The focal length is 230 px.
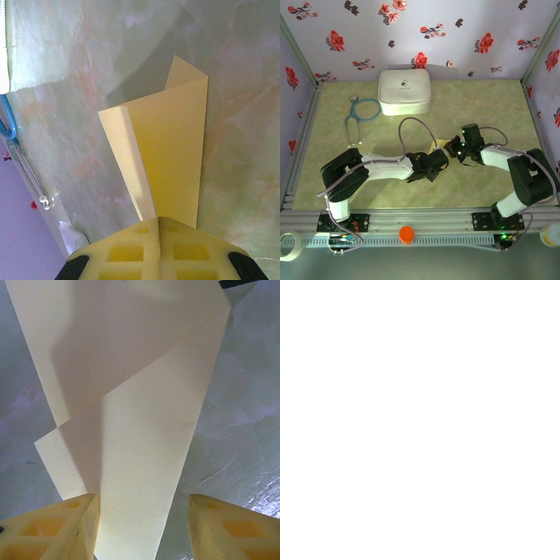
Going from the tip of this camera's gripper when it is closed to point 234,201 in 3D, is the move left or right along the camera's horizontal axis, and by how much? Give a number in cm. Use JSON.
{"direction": "right", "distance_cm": 3.5}

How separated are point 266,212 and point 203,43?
0.239 ft

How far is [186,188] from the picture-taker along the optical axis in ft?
0.388

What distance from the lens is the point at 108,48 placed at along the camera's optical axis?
129 millimetres

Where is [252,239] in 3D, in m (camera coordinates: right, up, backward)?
(0.052, -0.046, -0.101)

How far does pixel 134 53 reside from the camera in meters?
0.115

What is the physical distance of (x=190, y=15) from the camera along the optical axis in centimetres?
8.4

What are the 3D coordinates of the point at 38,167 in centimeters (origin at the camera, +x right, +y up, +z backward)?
(-18.1, -4.9, -41.6)

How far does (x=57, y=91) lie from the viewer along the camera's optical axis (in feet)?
0.689

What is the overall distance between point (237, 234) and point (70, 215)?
31.3cm

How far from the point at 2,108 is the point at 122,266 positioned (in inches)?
18.96

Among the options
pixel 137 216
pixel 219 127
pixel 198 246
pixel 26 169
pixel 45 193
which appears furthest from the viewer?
pixel 26 169

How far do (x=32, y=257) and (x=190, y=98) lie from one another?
75.1cm

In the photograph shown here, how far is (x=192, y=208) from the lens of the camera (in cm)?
12.3

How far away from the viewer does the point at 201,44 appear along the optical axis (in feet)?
0.278

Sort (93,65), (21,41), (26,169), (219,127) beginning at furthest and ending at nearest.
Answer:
1. (26,169)
2. (21,41)
3. (93,65)
4. (219,127)

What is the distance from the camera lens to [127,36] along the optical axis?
11.4 cm

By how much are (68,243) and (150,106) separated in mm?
319

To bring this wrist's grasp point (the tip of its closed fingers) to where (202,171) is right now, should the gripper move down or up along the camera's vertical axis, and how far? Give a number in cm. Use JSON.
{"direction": "up", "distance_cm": 2.1}

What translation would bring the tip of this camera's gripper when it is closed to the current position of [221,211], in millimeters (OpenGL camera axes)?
(33, 1, -17)

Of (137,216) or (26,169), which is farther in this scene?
(26,169)

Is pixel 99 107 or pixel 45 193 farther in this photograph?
pixel 45 193

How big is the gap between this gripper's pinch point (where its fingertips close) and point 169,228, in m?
0.014

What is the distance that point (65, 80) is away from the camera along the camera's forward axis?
0.619 ft

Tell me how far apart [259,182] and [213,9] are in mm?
67

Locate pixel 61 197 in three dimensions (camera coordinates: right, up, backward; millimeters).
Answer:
(-123, -91, -366)

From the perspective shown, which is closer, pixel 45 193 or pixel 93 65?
pixel 93 65
